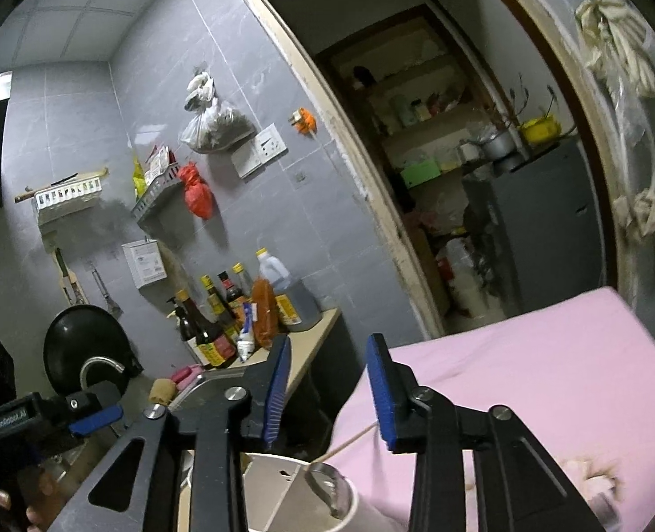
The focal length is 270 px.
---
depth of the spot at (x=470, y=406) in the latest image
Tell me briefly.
Estimated at 26.6 cm.

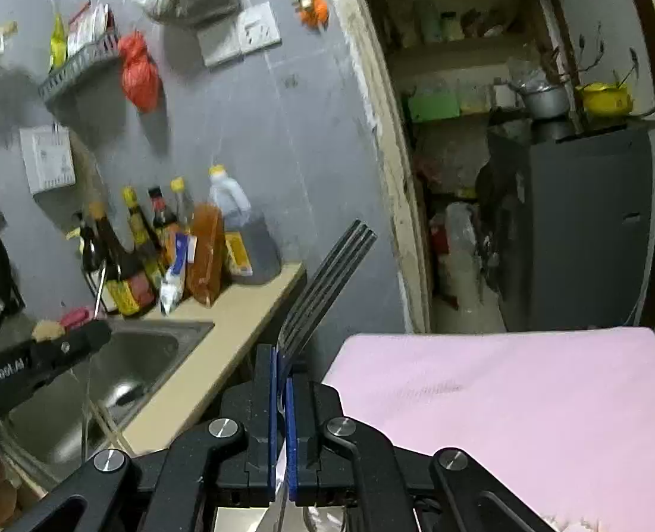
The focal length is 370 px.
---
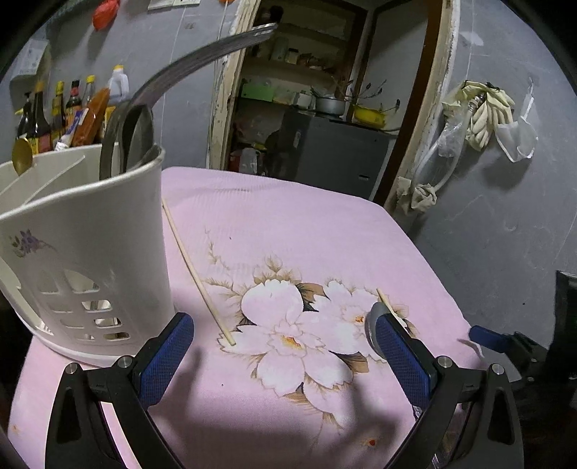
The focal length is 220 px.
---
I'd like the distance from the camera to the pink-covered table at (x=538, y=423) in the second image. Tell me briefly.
I'd say 30.6 cm.

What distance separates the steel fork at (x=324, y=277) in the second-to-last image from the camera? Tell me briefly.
Its depth is about 10.4 cm.

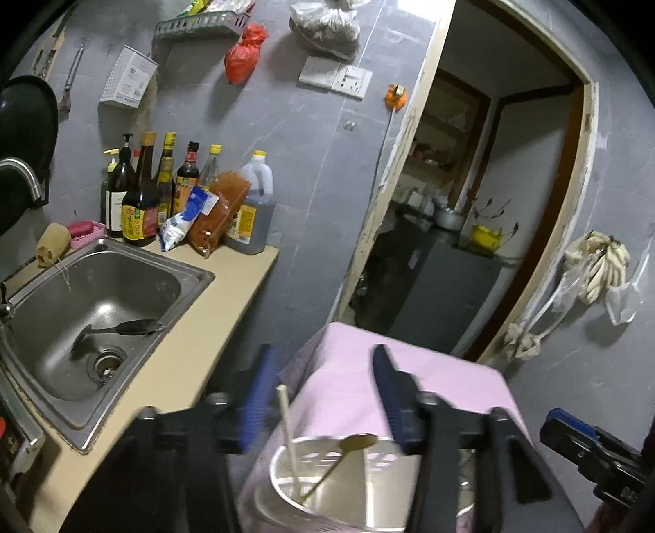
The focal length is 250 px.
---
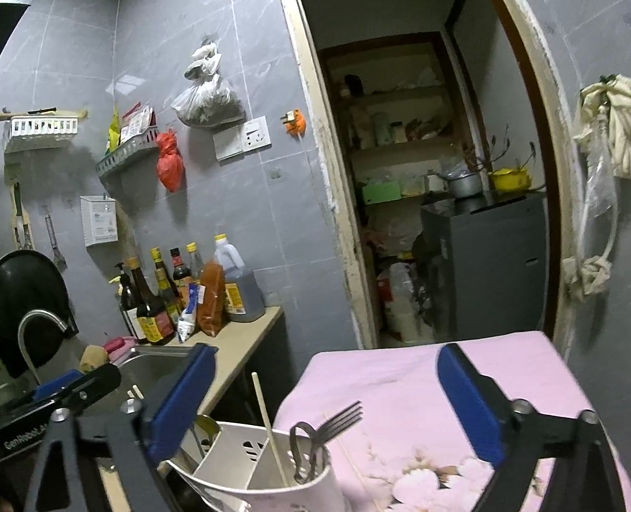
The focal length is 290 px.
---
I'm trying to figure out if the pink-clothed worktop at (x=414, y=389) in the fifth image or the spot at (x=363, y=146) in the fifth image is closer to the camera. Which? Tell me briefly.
The closer one is the pink-clothed worktop at (x=414, y=389) in the fifth image.

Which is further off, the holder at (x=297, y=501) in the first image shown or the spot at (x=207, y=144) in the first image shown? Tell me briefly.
My answer is the spot at (x=207, y=144) in the first image shown.

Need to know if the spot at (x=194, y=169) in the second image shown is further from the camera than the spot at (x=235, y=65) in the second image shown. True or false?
True.

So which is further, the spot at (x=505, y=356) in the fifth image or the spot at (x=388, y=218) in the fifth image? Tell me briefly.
Farther: the spot at (x=388, y=218) in the fifth image

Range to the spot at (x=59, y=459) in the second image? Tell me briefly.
Roughly 51.3 cm.

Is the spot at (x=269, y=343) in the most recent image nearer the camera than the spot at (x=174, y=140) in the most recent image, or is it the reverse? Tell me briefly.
The spot at (x=174, y=140) in the most recent image is the nearer one.

